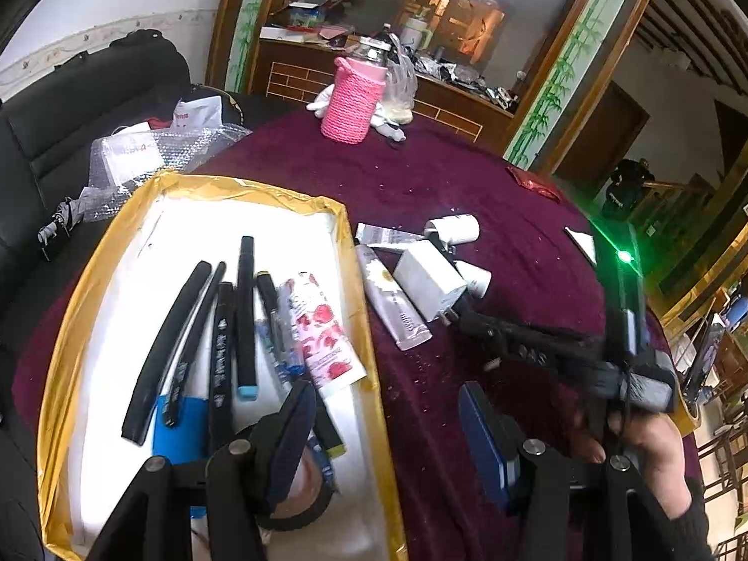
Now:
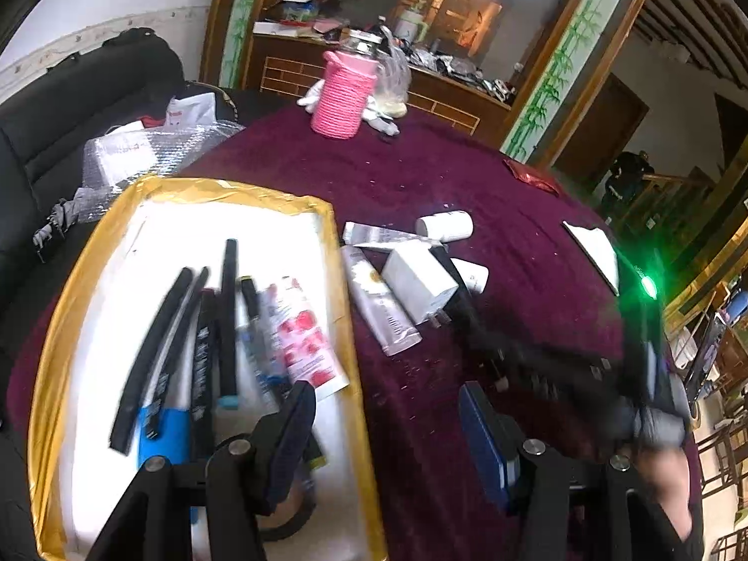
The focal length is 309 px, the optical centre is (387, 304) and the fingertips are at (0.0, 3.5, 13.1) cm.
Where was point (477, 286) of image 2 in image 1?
[478, 290]
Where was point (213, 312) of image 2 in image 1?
[230, 305]
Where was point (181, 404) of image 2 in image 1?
[199, 392]
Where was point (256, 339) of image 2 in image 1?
[274, 332]
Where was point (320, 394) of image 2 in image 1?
[336, 386]
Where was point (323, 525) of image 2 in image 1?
[340, 513]
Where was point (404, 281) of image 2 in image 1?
[416, 280]
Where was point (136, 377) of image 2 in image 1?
[153, 366]
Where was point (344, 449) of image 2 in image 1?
[362, 438]
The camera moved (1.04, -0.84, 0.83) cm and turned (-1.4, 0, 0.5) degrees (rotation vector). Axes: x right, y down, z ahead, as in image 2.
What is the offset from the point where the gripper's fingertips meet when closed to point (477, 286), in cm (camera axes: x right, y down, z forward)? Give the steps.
Same point in image 1: (478, 290)
Lens distortion: small
Corrected for the turn = (478, 290) rotated by (1.4, 0, -0.5) degrees = (478, 282)
Parallax in y = 282 - 286 = -4 px, too small to triangulate
Estimated depth ≈ 28.9 cm
Right of the camera ≈ 8.7 cm
Down from the camera ≈ -1.8 cm
Offset = (right, down, depth) - fingertips = (8.7, -1.8, 28.9) - (0.0, 3.5, 13.1) = (8.7, -5.3, 15.8) cm
Between the fingers? no
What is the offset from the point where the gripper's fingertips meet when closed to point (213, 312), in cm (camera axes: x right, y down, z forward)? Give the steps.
Same point in image 1: (230, 305)
Lens distortion: too large to triangulate
Estimated depth ≈ 18.4 cm
Right of the camera ≈ -11.7 cm
Down from the camera ≈ 0.5 cm
Offset = (right, down, depth) - fingertips = (-11.7, 0.5, 18.4) - (0.0, 3.5, 13.1) = (-11.7, -3.0, 5.3) cm
Between the fingers? no
